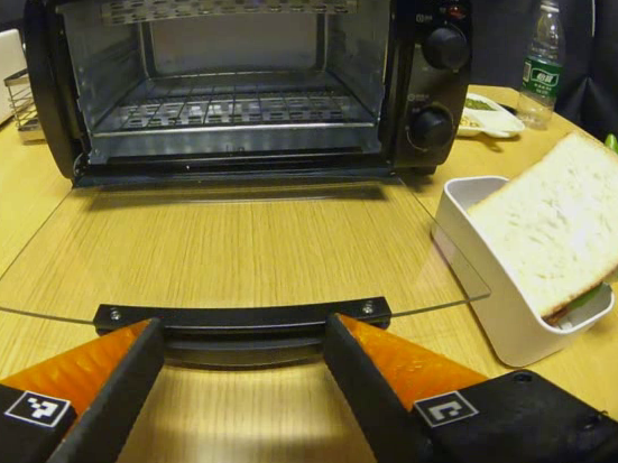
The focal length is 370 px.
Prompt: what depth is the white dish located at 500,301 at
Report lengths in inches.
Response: 7.0 inches.

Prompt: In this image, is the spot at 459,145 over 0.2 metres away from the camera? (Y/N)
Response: Y.

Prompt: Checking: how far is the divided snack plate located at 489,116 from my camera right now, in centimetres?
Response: 41.0 centimetres.

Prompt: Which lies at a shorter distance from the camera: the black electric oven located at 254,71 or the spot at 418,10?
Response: The spot at 418,10.

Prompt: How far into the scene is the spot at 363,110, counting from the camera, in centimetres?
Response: 29.1 centimetres.

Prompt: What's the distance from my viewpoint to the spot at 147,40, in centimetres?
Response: 34.1 centimetres.

